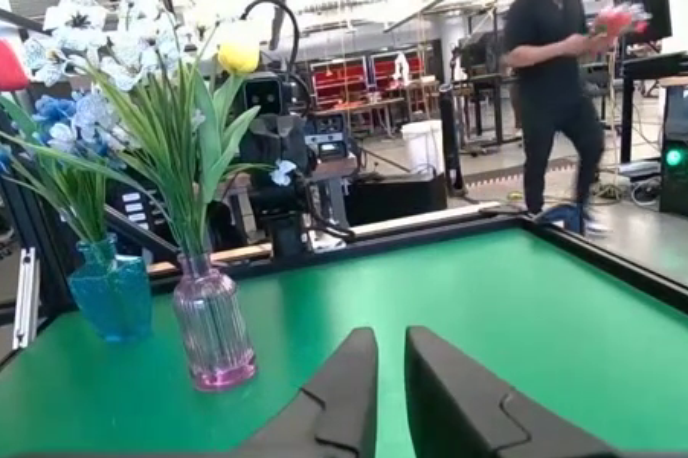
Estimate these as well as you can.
- the blue vase seen at (113, 293) overall length: 121mm
- the person seen at (556, 92) depth (from camera): 2471mm
- line length the blue vase seen at (113, 293) to the pink vase seen at (214, 330): 189mm
- more distant: the blue vase seen at (113, 293) or the pink vase seen at (214, 330): the blue vase
